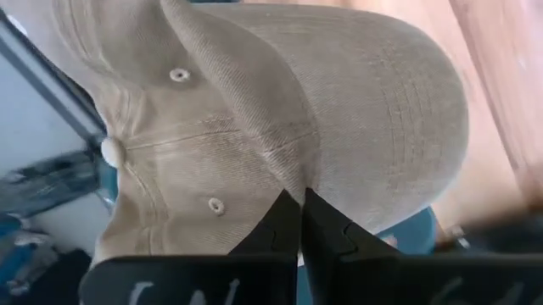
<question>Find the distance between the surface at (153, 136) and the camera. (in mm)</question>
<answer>Around 130 millimeters.</answer>
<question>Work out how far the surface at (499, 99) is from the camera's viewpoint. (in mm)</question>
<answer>It's 270 millimeters away.</answer>
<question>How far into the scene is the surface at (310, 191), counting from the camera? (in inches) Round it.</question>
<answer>4 inches from the camera.</answer>
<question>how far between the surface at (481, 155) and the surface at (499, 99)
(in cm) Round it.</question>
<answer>Roughly 6 centimeters in a straight line.</answer>
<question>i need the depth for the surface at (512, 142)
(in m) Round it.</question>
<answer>The camera is 0.29 meters from the surface at (512, 142).</answer>
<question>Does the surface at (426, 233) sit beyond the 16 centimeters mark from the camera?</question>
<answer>yes</answer>
